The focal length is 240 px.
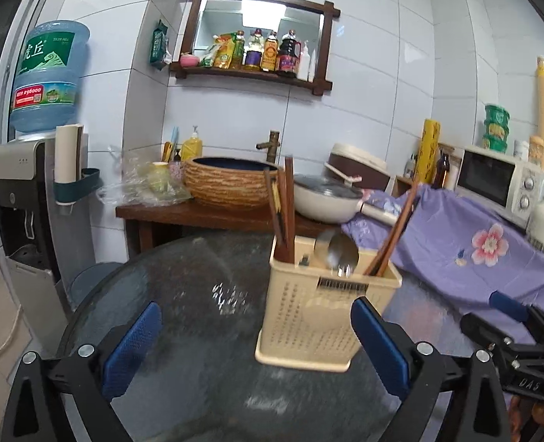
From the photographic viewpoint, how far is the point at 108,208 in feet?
2.406

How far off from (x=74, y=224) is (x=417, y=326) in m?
1.037

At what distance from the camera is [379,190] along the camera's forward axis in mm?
991

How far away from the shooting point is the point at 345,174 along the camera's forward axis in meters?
0.968

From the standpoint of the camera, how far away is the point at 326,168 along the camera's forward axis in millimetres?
1104

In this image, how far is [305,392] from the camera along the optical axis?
23.6 centimetres

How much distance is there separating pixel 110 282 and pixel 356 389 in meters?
0.440

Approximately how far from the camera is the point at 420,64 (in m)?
0.993

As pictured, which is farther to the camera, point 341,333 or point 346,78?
point 346,78

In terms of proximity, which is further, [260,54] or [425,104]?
[425,104]

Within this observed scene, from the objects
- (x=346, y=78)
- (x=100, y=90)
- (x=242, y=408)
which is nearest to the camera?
(x=242, y=408)

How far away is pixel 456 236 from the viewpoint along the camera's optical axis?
73.0 centimetres

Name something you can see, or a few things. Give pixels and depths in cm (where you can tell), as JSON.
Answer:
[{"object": "round glass table", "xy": [187, 281]}, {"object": "woven basin", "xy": [229, 182], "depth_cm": 73.0}, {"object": "microwave", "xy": [496, 180]}, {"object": "cream perforated utensil holder", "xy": [318, 304], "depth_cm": 23.1}, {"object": "water dispenser", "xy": [36, 203]}]

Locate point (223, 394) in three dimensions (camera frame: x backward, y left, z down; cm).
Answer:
(-21.8, 5.3, 20.1)

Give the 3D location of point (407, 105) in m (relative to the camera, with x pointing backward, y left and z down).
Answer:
(-1.091, -0.789, -0.670)

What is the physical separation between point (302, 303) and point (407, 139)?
132.9 centimetres

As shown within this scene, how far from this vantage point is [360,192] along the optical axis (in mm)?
842

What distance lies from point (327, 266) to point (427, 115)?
1412 mm
